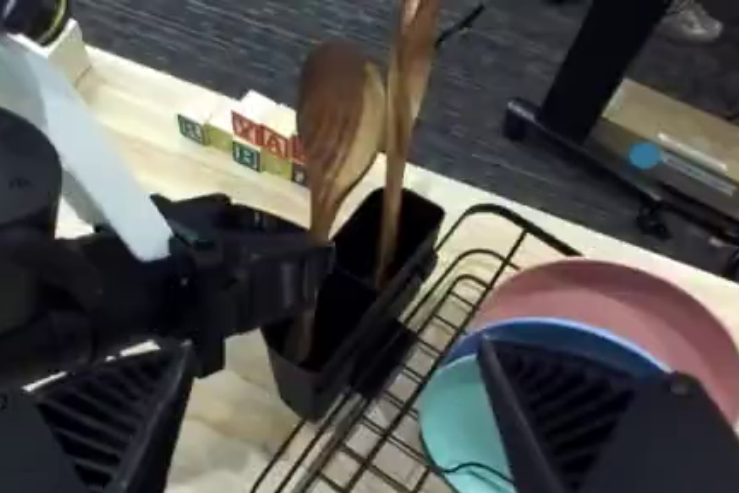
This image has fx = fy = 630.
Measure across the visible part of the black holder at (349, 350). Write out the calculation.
Actual size: about 17.4 cm
Edges: (287, 403), (439, 207)
Apparent size = sqrt((439 - 287)^2 + (403 - 207)^2) = 248 px
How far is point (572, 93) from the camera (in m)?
1.65
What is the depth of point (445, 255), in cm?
57.3
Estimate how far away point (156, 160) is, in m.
0.60
